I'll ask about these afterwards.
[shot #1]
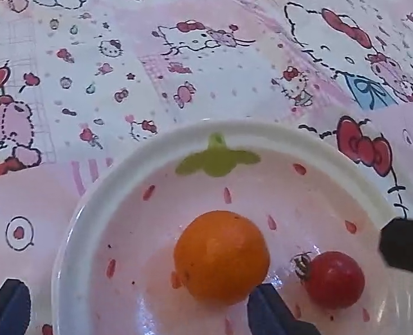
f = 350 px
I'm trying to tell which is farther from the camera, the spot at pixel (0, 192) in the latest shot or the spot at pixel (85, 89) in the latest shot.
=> spot at pixel (85, 89) in the latest shot
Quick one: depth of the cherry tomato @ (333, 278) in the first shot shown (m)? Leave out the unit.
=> 0.168
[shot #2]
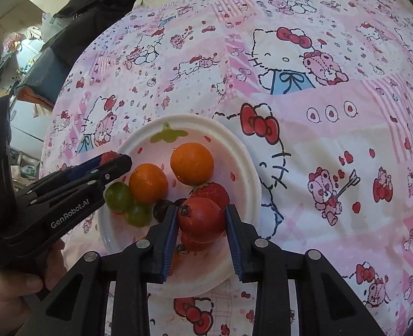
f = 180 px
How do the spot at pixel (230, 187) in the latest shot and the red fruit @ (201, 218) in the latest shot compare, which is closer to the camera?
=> red fruit @ (201, 218) in the latest shot
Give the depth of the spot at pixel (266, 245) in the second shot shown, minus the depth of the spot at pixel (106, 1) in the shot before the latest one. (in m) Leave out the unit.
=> -0.206
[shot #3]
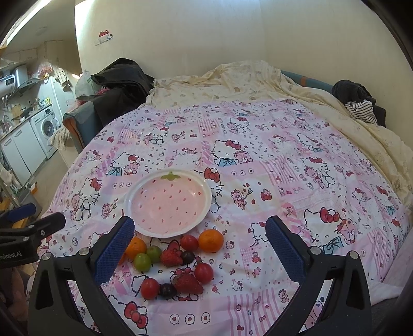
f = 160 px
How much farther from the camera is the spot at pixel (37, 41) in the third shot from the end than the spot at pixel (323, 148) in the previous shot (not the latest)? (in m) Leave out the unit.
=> 0.092
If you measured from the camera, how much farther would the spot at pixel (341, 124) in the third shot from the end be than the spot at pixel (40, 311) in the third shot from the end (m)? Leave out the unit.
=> 0.091
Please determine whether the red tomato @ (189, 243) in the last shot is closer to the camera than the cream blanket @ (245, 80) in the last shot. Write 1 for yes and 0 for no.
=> 1
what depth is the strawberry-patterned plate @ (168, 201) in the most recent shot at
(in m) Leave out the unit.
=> 0.365
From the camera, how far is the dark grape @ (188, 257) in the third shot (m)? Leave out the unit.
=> 0.240
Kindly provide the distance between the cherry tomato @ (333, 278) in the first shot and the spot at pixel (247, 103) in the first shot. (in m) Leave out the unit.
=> 0.121
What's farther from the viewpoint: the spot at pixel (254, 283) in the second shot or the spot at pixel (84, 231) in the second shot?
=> spot at pixel (84, 231) in the second shot
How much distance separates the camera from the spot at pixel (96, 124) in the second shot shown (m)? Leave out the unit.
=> 0.265
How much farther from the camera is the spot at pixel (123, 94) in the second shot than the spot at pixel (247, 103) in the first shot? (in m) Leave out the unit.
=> 0.049
